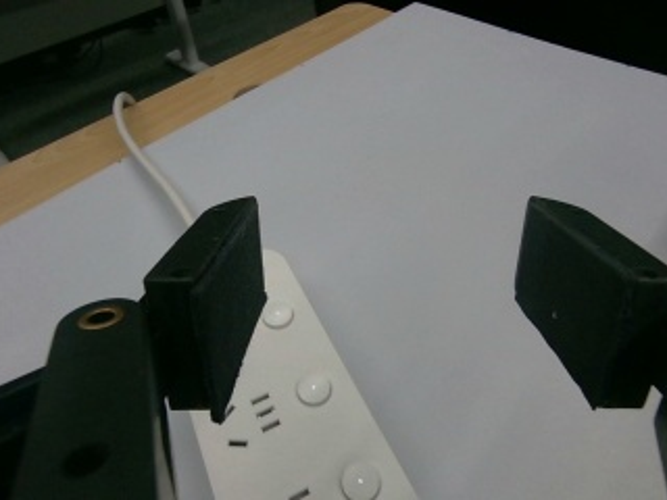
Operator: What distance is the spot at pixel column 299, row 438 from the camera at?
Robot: Measured from the camera, the spot at pixel column 299, row 438 is 0.183 metres away.
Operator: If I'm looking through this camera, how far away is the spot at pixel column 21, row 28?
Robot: The distance between the lens and the spot at pixel column 21, row 28 is 1.317 metres.
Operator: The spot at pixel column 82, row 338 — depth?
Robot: The scene depth at the spot at pixel column 82, row 338 is 0.070 metres.
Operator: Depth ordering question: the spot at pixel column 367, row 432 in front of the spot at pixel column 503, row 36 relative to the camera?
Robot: yes
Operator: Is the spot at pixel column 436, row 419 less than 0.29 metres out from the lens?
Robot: yes
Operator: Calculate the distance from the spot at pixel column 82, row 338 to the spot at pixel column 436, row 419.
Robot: Measured in 3D, the distance from the spot at pixel column 82, row 338 to the spot at pixel column 436, row 419 is 0.182 metres.
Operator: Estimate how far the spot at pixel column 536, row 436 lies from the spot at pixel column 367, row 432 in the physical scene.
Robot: Straight-line distance, the spot at pixel column 367, row 432 to the spot at pixel column 536, row 436: 0.086 metres.
